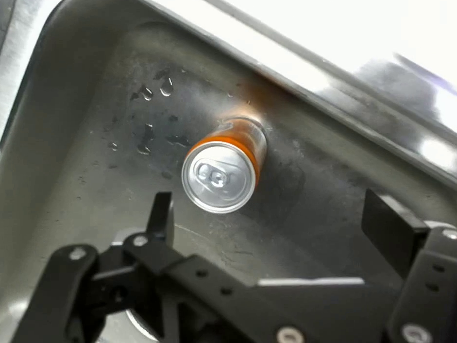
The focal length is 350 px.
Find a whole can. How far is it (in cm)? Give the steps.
Pixel: (223, 162)
Endpoints: (191, 147), (258, 179)
Apparent span = √((258 - 191)² + (179 - 147)²) = 74 px
Actual span ≈ 5.2 cm
Distance = focal length · actual span / apparent span = 350 · 5.2 / 74 = 24.6 cm
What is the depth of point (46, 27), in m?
0.23
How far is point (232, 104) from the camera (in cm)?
33.9
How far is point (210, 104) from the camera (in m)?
0.34
